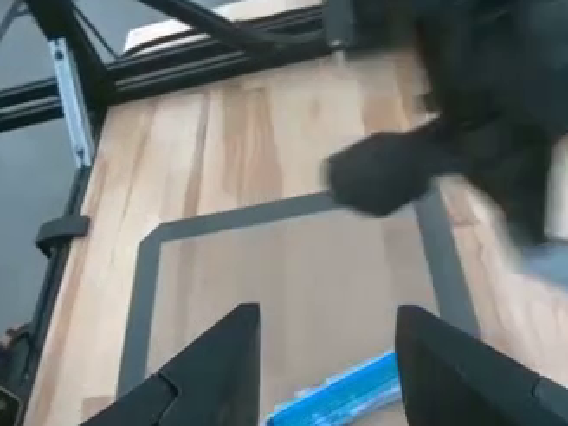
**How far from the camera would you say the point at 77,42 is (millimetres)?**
About 675 mm.

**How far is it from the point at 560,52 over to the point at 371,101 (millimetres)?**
Close to 396 mm.

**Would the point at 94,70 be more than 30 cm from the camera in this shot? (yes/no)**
Yes.

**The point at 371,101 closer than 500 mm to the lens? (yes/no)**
No.

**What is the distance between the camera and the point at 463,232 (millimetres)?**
481 mm.

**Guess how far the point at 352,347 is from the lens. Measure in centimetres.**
About 43.8 cm.

